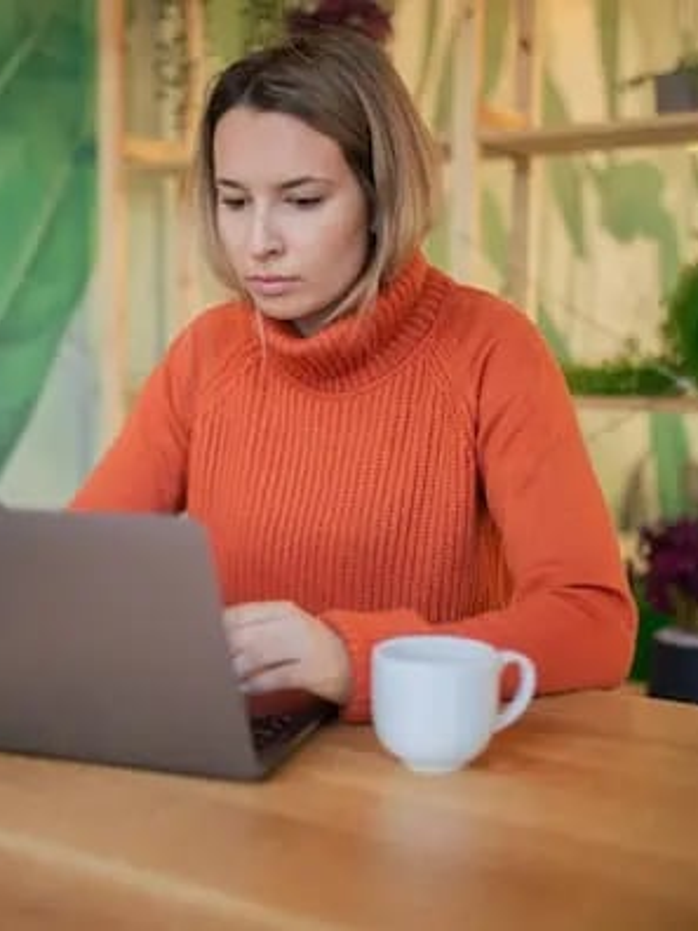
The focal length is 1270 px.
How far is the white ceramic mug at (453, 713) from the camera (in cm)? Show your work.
Opposite edges: (371, 695), (534, 695)
Real size ≈ 10.2 cm
Size in the image = 534 − 371 = 163 px
Depth = focal length × real size / size in the image = 1270 × 10.2 / 163 = 79.5 cm
